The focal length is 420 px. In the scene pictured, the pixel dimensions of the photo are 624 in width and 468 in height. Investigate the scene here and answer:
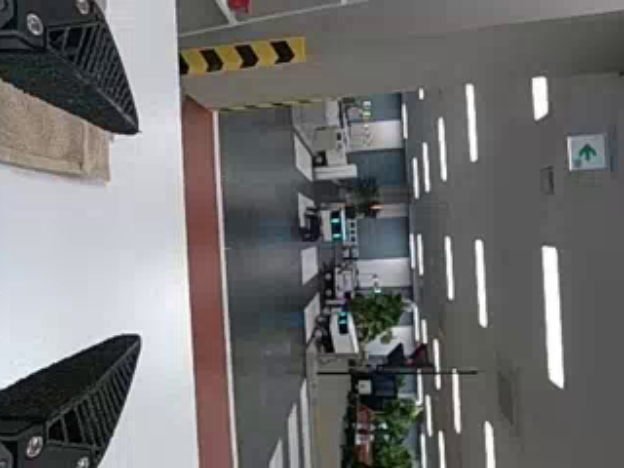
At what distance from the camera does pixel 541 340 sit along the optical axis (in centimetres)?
420.8

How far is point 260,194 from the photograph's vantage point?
172.41 inches

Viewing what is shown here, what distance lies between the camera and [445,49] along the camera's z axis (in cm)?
219.8

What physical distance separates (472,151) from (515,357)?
2.889 m

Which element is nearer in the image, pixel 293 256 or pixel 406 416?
pixel 293 256

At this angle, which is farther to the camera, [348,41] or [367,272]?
[367,272]

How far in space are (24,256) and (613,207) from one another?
3397 mm

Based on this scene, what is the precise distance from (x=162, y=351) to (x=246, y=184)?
3.494m

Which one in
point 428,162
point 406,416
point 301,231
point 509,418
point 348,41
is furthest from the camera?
point 406,416

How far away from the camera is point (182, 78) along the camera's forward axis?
236.8cm

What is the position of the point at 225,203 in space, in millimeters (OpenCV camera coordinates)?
(-684, -238, 3326)

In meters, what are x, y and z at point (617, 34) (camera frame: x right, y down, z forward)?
(1.525, -1.000, 2.119)

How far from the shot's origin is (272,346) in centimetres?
445.3

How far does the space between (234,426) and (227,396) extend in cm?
27.9

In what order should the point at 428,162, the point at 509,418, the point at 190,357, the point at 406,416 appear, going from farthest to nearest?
the point at 406,416 > the point at 428,162 > the point at 509,418 > the point at 190,357

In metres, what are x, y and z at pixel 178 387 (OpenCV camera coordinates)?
(-0.172, 0.197, 0.542)

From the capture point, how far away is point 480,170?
5938mm

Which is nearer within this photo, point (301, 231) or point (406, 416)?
point (301, 231)

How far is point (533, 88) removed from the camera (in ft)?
12.930

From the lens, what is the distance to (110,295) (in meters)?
0.411

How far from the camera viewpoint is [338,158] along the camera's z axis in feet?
29.240

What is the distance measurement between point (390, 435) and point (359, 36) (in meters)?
10.608

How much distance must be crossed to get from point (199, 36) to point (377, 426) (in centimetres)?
1070.3
